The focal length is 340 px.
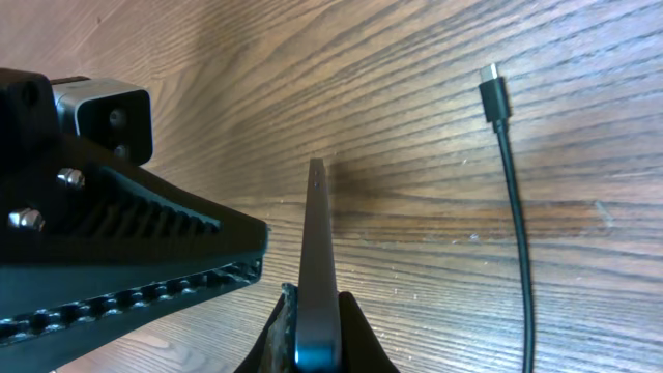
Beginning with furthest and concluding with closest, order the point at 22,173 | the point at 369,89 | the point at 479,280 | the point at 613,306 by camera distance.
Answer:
the point at 369,89 > the point at 479,280 > the point at 613,306 > the point at 22,173

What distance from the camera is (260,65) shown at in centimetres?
25.1

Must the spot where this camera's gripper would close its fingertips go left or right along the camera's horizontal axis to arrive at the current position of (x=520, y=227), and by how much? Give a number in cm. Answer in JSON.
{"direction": "right", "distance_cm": 9.6}

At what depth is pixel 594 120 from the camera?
0.484 ft

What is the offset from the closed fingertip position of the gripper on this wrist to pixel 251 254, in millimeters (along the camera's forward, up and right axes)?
(14, 12, -25)

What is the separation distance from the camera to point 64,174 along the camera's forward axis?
96mm

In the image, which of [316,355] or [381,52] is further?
[381,52]

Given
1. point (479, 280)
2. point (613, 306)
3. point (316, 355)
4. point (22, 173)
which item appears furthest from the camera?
point (479, 280)

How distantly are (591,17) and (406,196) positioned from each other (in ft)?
0.388

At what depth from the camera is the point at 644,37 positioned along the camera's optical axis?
0.135 metres

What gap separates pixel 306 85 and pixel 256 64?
5.1cm

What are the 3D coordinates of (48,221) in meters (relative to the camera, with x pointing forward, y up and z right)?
(0.084, -0.009, -0.071)

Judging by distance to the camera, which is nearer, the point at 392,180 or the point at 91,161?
the point at 91,161

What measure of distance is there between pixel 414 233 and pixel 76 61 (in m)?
0.468

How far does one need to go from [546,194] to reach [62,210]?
0.625 feet

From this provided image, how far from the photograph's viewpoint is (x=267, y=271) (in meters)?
0.278

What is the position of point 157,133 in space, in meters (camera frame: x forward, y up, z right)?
(0.339, 0.052, -0.173)

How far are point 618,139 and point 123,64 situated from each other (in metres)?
0.420

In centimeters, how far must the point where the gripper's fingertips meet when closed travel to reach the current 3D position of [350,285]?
14.3

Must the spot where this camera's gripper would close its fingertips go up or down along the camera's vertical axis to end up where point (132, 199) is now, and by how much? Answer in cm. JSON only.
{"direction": "up", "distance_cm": 3.0}

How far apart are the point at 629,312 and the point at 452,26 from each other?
0.520ft

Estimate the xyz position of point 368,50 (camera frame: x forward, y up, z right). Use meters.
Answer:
(0.202, 0.081, 0.024)

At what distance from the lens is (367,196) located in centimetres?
21.6

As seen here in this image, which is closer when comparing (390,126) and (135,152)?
(135,152)

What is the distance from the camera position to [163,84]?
12.71 inches

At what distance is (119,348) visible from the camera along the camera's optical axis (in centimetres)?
47.4

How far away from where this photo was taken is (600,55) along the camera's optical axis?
143 millimetres
